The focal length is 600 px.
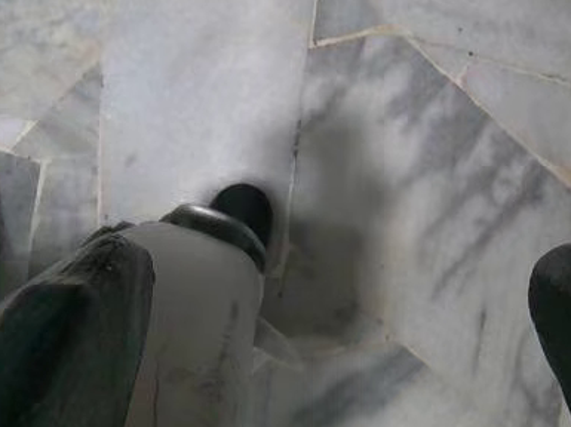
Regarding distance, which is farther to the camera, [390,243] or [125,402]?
[390,243]

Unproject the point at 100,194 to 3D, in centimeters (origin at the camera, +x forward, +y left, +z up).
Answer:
(62.5, 19.1, 1.9)

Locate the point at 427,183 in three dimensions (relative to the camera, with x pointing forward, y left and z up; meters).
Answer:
(0.628, -0.147, 0.031)

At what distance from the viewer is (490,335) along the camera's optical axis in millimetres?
637

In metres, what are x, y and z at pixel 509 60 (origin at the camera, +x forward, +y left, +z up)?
(0.623, -0.230, 0.157)

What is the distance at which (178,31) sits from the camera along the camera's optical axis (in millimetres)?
617

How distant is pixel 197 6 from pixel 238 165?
0.538ft

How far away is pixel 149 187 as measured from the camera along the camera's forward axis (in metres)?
0.62

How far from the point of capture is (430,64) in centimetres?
62.2

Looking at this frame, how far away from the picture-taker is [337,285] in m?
0.63

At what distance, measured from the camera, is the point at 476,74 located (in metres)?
0.62

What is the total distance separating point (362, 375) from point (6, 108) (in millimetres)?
461

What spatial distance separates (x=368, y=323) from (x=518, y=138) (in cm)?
24.8

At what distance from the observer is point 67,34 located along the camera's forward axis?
2.026 feet

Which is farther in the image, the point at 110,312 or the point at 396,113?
the point at 396,113

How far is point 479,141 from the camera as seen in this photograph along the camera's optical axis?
62.7cm

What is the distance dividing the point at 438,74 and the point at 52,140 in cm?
40.1

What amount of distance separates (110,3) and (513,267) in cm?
49.6

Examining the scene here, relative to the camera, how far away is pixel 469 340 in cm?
63.7

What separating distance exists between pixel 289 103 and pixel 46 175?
10.27 inches
